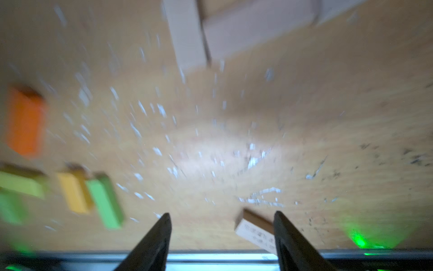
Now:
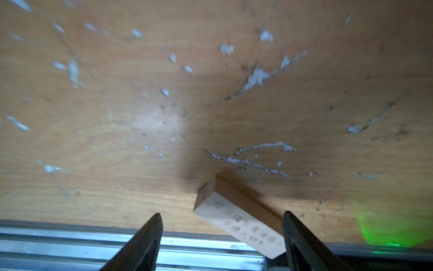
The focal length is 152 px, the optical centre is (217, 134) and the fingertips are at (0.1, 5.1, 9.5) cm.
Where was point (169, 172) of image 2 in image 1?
[218, 211]
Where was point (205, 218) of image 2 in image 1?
[242, 236]
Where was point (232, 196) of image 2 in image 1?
[254, 221]
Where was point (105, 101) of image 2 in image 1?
[187, 180]
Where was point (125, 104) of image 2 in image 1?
[195, 180]
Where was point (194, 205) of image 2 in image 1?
[234, 229]
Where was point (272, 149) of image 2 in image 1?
[269, 191]
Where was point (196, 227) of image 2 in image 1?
[238, 245]
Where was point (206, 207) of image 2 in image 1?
[240, 229]
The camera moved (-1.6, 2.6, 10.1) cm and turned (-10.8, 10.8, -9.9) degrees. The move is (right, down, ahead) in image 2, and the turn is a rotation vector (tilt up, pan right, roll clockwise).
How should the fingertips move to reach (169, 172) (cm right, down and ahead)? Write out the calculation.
Same point in image 1: (218, 211)
Lens distortion: small, but non-square pixels can throw off triangulation
Estimated depth ≈ 10.5 cm
Right of the camera ≈ -3.4 cm
Down from the camera ≈ 2.4 cm
Offset = (right, down, depth) − fingertips = (-3.4, 2.4, 10.5) − (0.1, 5.1, 9.5) = (-3.5, -2.7, 1.0) cm
Between the fingers? no
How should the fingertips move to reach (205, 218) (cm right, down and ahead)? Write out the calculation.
Same point in image 1: (242, 236)
Lens distortion: small, but non-square pixels can throw off triangulation
Estimated depth ≈ 10.5 cm
Right of the camera ≈ -0.8 cm
Down from the camera ≈ 5.4 cm
Offset = (right, down, depth) − fingertips = (-0.8, 5.4, 10.5) − (0.1, 5.1, 9.5) = (-0.9, 0.3, 1.0) cm
Between the fingers? maybe
